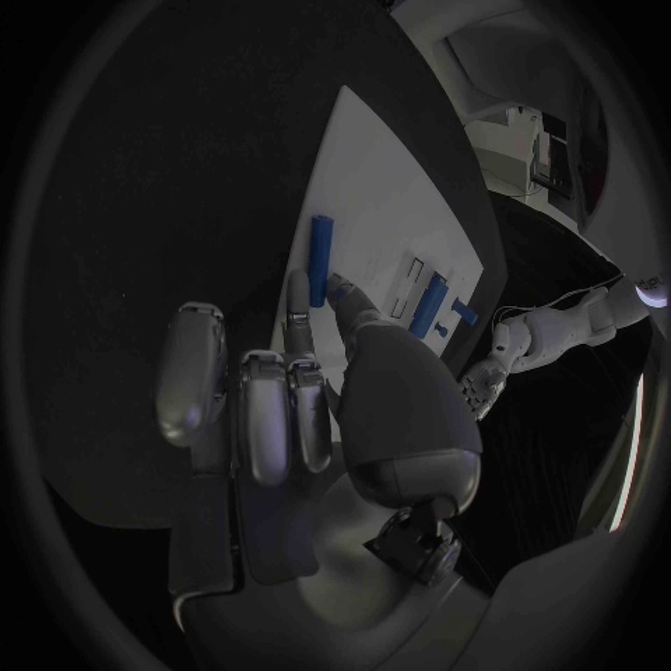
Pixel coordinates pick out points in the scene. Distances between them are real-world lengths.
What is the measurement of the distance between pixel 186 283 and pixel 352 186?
0.123m

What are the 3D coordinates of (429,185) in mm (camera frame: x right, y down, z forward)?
(98, -119, 149)

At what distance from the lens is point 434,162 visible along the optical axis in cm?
13.9

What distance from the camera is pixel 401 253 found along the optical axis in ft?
0.564

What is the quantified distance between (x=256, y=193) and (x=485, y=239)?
38.8cm

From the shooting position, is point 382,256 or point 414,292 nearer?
point 382,256

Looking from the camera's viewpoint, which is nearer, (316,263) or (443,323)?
(316,263)

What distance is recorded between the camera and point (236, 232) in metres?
0.099

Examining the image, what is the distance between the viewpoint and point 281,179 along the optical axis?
97 millimetres

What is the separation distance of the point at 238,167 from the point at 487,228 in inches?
15.33

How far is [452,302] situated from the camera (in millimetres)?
275

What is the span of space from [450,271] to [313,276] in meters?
0.224

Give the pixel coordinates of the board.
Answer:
(385, 196)

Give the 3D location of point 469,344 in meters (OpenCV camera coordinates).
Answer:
(0.447, 0.025, 0.516)

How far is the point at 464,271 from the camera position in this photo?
266 mm

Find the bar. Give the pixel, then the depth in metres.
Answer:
(323, 252), 0.116 metres

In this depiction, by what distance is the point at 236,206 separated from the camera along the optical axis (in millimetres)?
92

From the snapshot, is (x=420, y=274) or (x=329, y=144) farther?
(x=420, y=274)

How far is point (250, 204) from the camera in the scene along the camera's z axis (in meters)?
0.095
